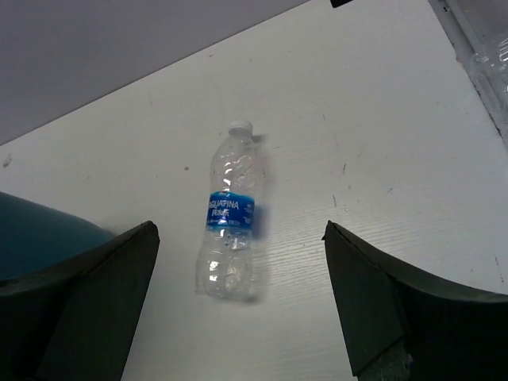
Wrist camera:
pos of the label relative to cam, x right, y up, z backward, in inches (-1.1, -0.7, -14.2)
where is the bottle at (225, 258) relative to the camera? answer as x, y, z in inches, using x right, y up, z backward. (-1.4, -3.0, -15.0)
